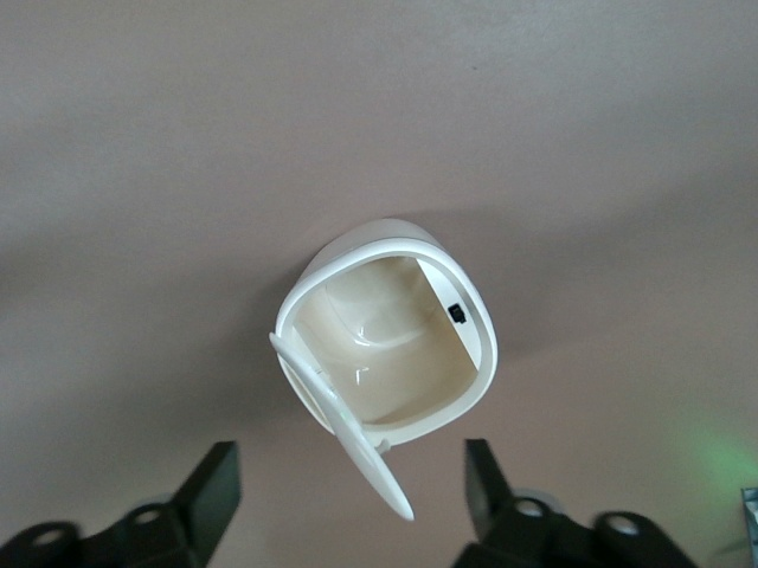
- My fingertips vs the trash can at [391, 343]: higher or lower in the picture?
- lower
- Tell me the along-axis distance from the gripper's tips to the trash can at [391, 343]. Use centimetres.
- about 25.2 centimetres
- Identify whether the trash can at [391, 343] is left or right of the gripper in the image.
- right
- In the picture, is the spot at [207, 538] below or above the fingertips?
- below
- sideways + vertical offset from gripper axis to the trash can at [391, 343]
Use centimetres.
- 1.5 centimetres to the right, then 3.2 centimetres down
